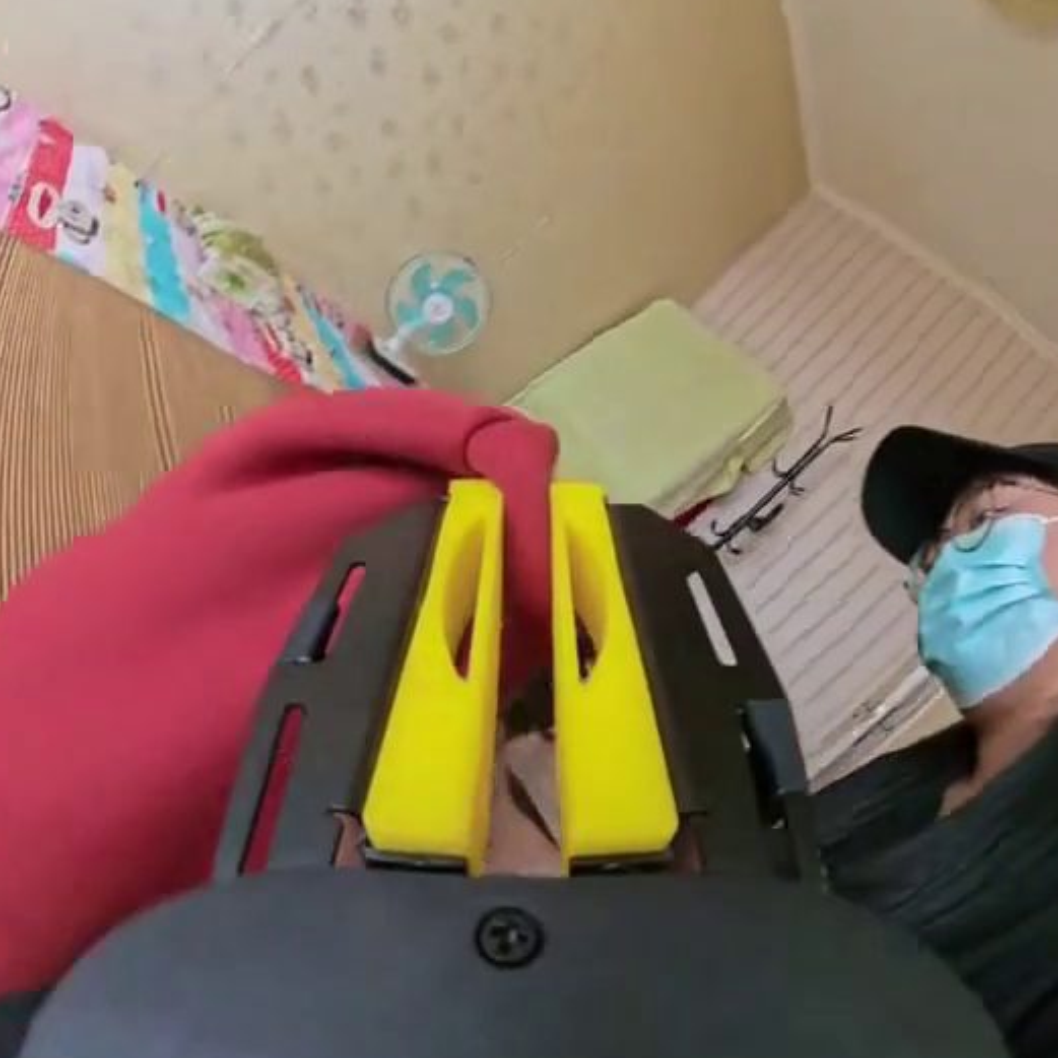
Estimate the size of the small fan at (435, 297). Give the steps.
True span ≈ 46.4 cm
Opposite edges: (435, 254), (435, 356)
Span in pixels = 356 - 254 = 102 px
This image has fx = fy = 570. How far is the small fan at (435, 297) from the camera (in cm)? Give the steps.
Depth = focal length × true span / span in pixels = 570 × 46.4 / 102 = 259.3 cm
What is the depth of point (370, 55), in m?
1.815
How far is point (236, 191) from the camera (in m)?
1.911
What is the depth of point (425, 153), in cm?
223.5
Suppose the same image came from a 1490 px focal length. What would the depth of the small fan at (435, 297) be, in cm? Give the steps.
Depth = focal length × true span / span in pixels = 1490 × 46.4 / 102 = 677.8 cm
